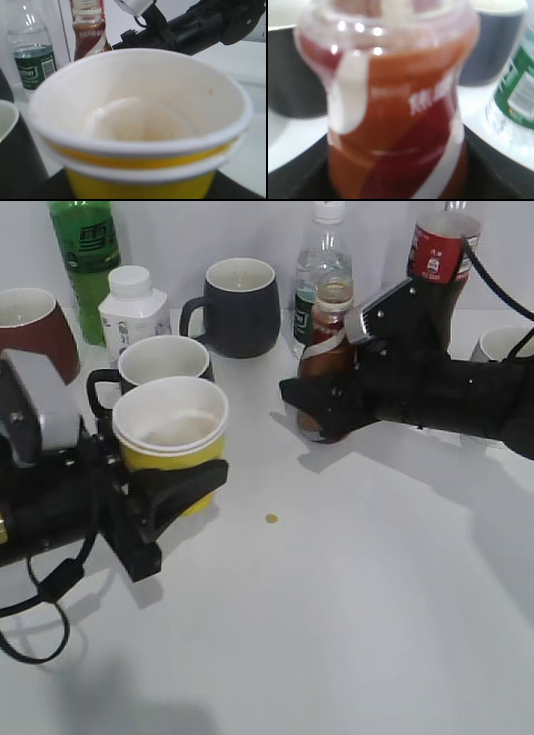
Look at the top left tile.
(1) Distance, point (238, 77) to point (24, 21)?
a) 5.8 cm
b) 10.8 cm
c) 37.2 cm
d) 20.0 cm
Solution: c
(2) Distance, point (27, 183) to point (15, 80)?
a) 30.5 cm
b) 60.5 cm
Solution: a
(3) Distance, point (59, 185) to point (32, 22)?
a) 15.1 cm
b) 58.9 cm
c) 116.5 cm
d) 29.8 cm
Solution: d
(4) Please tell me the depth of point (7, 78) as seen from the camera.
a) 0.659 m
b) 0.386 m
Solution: b
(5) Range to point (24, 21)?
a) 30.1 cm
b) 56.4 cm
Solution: a
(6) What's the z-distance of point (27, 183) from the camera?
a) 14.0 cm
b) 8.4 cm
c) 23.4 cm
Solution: a
